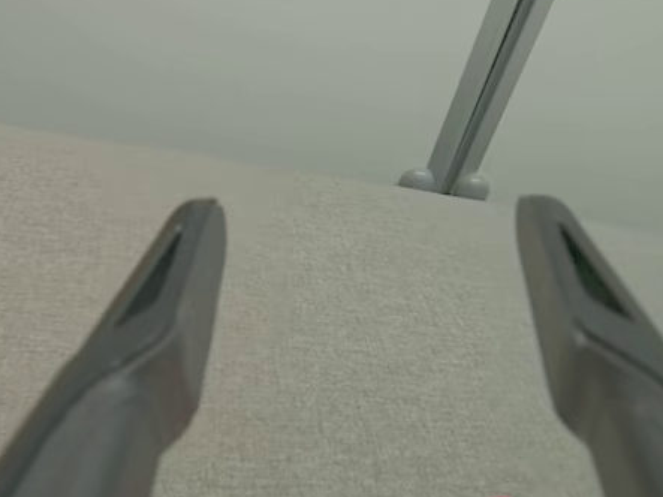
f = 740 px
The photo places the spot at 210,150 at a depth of 30.3 inches.
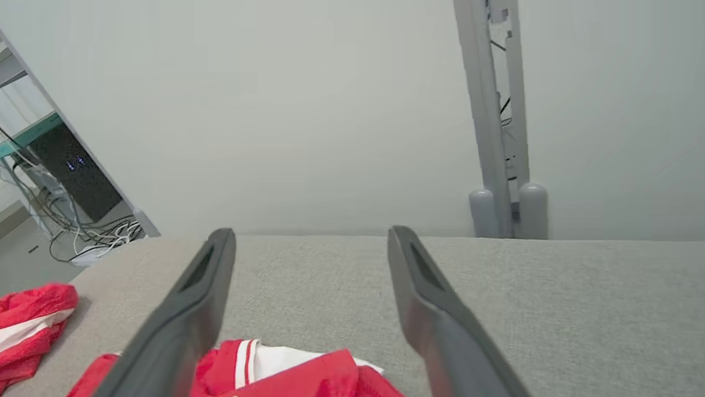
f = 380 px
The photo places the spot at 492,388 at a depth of 2.6 inches.
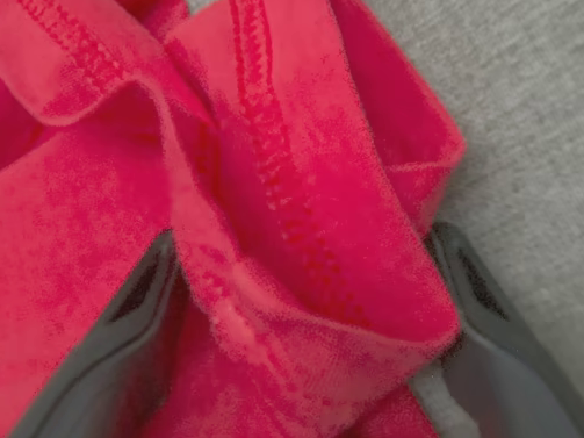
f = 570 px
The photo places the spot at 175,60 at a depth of 3.7 inches.
